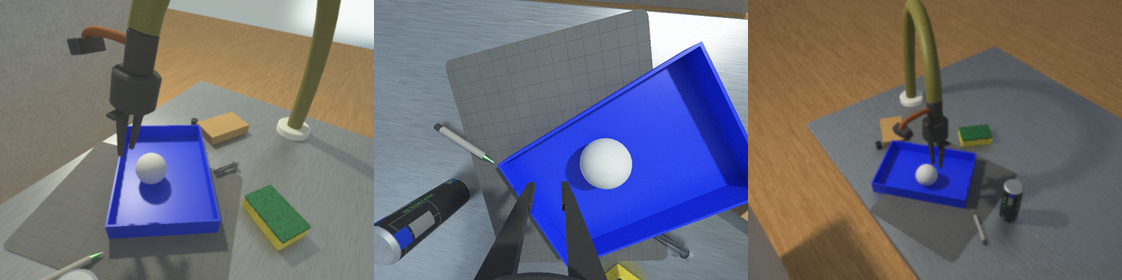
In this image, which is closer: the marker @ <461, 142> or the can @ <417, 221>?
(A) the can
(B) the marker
(A) the can
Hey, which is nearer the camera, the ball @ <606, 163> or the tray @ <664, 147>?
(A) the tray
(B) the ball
(B) the ball
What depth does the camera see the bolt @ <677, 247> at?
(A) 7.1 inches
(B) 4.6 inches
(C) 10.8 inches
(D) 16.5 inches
(C) 10.8 inches
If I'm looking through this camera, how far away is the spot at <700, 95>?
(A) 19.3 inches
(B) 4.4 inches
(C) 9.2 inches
(C) 9.2 inches
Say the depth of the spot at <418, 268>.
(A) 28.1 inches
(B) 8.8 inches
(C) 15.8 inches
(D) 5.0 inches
(C) 15.8 inches
